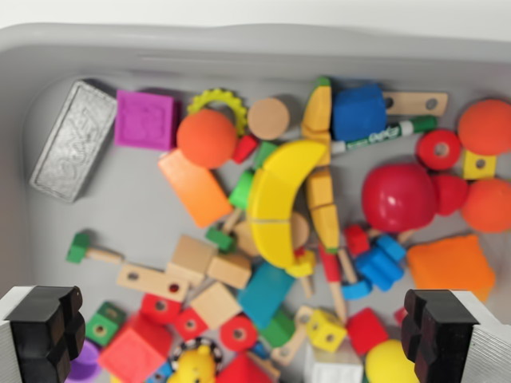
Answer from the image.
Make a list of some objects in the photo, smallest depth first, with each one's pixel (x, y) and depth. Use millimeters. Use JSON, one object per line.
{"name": "orange ball", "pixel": [207, 138], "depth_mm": 397}
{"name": "purple block", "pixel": [144, 120], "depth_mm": 406}
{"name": "blue block", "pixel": [358, 113], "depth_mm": 412}
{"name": "red toy apple", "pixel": [402, 197], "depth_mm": 414}
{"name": "silver metal bar", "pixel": [77, 138], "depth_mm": 429}
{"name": "yellow gear ring", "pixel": [199, 102], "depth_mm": 437}
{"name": "orange ball", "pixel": [485, 128], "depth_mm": 441}
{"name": "orange block", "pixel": [198, 190], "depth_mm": 453}
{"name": "blue block", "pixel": [381, 260], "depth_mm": 456}
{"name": "orange ball", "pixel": [487, 207], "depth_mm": 457}
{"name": "green marker", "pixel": [423, 124], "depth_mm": 457}
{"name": "blue block", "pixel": [390, 246], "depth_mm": 460}
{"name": "blue block", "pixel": [269, 286], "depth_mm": 463}
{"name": "blue block", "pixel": [362, 289], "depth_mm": 469}
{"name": "orange block", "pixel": [461, 262], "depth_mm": 478}
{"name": "purple block", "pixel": [85, 368], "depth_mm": 482}
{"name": "blue block", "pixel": [259, 349], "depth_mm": 504}

